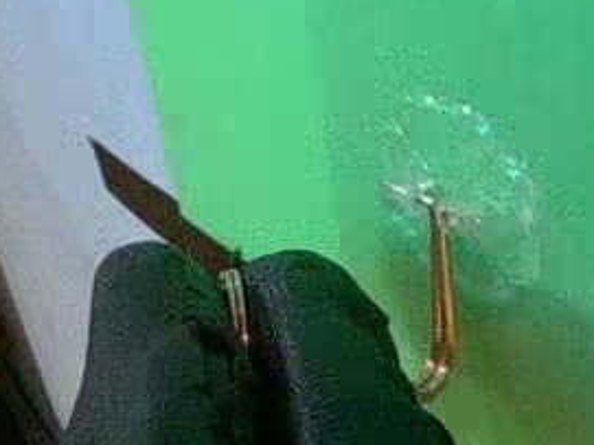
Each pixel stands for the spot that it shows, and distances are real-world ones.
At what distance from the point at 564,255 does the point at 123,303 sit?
4.6 cm

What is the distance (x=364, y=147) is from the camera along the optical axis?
0.388 ft

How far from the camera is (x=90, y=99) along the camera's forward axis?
0.231 meters

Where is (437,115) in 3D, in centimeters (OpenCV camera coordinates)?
(1.5, -1.2, 10.3)

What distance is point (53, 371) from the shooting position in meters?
0.496

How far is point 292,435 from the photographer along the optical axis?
0.227 ft

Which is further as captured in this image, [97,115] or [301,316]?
[97,115]

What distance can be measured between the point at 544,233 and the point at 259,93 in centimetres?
5.7

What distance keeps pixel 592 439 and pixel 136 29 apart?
122 millimetres

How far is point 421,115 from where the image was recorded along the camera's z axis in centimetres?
10.5

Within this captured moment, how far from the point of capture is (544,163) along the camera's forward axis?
0.093 meters

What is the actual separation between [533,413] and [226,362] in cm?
5.0

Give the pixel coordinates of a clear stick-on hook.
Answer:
[439, 288]

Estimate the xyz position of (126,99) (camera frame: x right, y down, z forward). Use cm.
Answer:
(-4.1, -2.9, 20.6)

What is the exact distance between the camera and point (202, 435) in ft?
0.210

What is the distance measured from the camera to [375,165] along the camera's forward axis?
4.63 inches
